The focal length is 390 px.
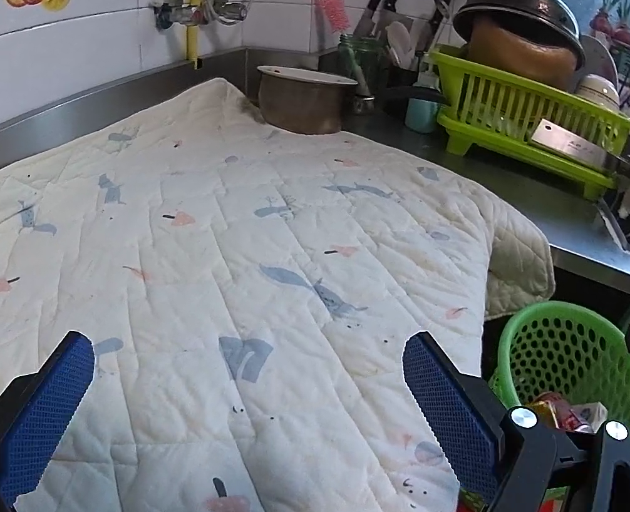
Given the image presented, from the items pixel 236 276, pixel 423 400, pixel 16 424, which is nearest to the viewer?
pixel 16 424

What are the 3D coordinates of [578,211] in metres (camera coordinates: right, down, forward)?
(0.470, -0.064, 0.561)

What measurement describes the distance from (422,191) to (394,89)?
9.20 inches

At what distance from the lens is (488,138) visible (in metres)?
0.619

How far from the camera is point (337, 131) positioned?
0.666m

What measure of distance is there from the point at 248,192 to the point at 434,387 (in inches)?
15.53

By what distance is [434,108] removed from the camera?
0.718 metres

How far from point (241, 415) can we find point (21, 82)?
437 mm

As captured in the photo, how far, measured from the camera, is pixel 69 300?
281 millimetres

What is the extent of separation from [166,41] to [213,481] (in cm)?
63.1

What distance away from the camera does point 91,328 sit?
10.39 inches

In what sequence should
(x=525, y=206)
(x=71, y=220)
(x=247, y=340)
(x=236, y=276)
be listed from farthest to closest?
(x=525, y=206), (x=71, y=220), (x=236, y=276), (x=247, y=340)

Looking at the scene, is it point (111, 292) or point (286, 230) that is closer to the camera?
point (111, 292)

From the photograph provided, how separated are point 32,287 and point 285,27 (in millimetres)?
701

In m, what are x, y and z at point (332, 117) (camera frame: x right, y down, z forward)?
(0.036, -0.236, 0.636)

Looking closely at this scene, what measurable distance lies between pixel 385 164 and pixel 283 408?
42.3 centimetres

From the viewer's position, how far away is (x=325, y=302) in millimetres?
327

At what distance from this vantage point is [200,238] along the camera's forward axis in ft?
1.231

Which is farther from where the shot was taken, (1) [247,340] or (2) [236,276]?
(2) [236,276]

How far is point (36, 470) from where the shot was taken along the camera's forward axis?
0.202 feet

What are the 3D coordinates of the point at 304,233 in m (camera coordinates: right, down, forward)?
(-0.011, -0.024, 0.403)

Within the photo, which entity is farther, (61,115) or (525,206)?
(525,206)

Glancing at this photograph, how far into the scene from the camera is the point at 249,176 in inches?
19.41
